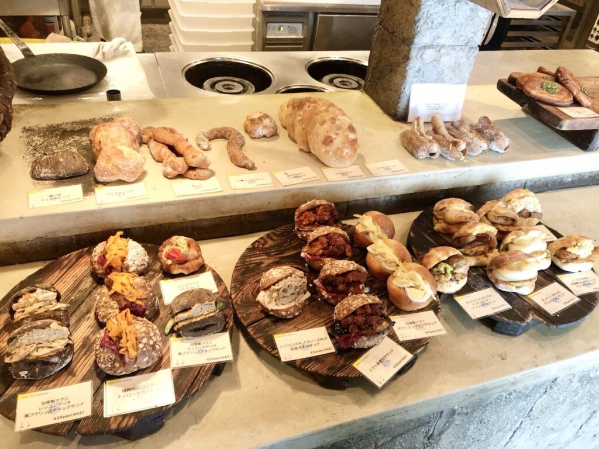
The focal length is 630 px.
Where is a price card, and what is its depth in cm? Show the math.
Position in the image: (53, 406)
Edge pixels: (15, 416), (92, 395)
Apparent span = sqrt((92 - 15)^2 + (416 - 395)^2) = 80 px
Physical span ≈ 9.2 cm
Depth = focal length * physical span / apparent span = 630 * 9.2 / 80 = 72.5 cm
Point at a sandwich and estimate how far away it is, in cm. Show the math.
Position in the image: (38, 349)
Edge pixels: (6, 365), (70, 334)
Apparent span = sqrt((70 - 6)^2 + (365 - 334)^2) = 71 px
Physical span ≈ 8.4 cm
Depth = focal length * physical span / apparent span = 630 * 8.4 / 71 = 74.5 cm
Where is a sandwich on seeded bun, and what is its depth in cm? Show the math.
Position in the image: (283, 292)
Edge pixels: (278, 317), (289, 266)
Apparent span = sqrt((289 - 278)^2 + (317 - 266)^2) = 52 px
Physical span ≈ 7.1 cm
Depth = focal length * physical span / apparent span = 630 * 7.1 / 52 = 86.0 cm
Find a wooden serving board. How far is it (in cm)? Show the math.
Position in the image: (312, 314)
Edge pixels: (238, 260), (402, 373)
Apparent span = sqrt((402 - 238)^2 + (373 - 260)^2) = 199 px
Physical span ≈ 27.6 cm
Depth = focal length * physical span / apparent span = 630 * 27.6 / 199 = 87.4 cm
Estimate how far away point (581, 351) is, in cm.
95.1
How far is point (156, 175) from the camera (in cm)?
98.5
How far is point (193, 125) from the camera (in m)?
1.107
